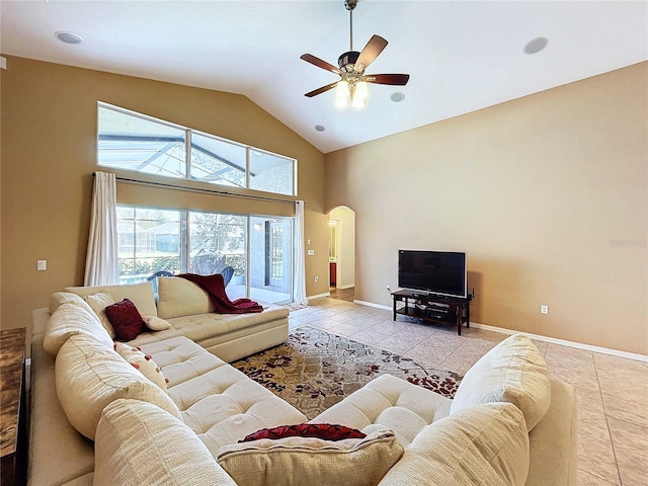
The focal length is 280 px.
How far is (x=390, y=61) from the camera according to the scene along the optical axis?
12.4 feet

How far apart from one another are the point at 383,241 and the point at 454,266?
1.62 m

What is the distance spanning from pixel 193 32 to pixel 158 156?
1.90 meters

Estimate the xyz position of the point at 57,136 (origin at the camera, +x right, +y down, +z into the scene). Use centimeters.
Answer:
(-326, -130, 340)

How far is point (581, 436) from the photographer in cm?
206

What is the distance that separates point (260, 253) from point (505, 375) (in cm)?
501

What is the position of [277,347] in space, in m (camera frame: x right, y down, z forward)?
(-0.59, 1.35, 3.59)

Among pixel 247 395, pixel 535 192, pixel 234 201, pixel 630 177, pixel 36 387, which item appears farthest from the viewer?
pixel 234 201

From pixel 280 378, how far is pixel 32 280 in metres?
3.16

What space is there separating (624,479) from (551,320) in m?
2.62

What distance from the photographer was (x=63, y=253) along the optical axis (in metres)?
3.46

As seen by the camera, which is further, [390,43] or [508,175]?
[508,175]

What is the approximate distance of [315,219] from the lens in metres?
6.58

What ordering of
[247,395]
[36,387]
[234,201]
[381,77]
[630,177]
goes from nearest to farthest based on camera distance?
1. [36,387]
2. [247,395]
3. [381,77]
4. [630,177]
5. [234,201]

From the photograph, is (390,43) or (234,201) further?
(234,201)

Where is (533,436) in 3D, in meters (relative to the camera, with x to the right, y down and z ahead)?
(0.75, 0.69, 0.99)

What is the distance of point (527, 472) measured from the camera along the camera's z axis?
809mm

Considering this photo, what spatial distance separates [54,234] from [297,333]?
332cm

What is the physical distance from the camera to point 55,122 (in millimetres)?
3389

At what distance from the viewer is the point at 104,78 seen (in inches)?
146

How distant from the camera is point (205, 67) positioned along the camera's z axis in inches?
154

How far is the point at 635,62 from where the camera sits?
10.8 ft

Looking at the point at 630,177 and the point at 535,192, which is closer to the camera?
the point at 630,177
